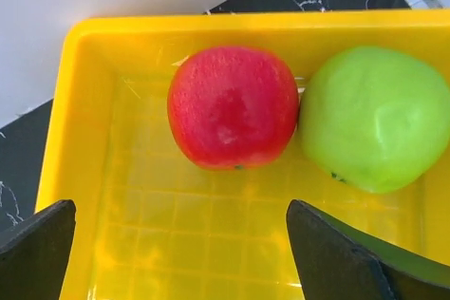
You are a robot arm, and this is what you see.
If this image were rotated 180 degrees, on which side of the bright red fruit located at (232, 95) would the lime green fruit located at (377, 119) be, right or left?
left
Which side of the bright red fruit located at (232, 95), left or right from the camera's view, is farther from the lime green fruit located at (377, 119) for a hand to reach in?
left
